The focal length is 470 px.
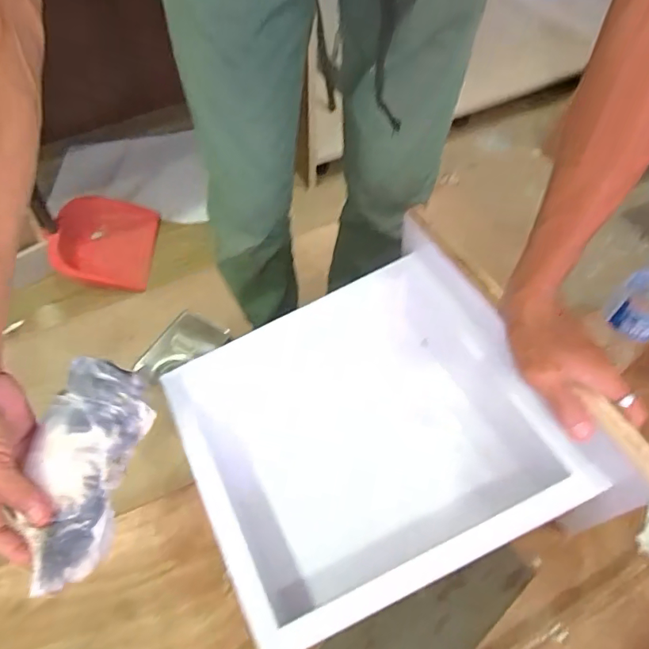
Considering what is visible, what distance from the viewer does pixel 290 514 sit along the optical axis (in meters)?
0.488

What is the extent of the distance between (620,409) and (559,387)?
63mm

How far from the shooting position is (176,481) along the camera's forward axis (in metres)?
0.888

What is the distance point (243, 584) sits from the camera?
378mm

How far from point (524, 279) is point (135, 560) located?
483 millimetres

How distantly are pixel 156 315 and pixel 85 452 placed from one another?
86.7 centimetres

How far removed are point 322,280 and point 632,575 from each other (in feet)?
3.427

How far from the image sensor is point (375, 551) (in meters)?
0.473

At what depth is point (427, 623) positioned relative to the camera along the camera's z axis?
459 millimetres

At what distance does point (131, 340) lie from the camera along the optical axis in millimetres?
1120

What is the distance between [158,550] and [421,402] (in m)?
0.351

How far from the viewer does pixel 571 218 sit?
353mm

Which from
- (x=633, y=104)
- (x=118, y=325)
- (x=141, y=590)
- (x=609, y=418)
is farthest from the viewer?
(x=118, y=325)

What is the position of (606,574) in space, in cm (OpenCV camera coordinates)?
(29.7, 27.0, 50.1)

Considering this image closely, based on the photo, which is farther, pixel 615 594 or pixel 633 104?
pixel 615 594

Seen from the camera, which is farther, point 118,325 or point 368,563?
point 118,325

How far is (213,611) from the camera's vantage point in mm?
455

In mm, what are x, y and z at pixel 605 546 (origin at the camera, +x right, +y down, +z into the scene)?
(302, 245, 516)

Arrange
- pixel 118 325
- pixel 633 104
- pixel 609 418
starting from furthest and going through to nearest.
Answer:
pixel 118 325
pixel 609 418
pixel 633 104

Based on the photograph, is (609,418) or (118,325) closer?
(609,418)

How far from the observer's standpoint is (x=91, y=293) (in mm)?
1182

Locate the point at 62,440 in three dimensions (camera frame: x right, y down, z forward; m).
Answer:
(-0.210, 0.094, 0.345)

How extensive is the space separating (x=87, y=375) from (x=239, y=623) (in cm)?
30.2
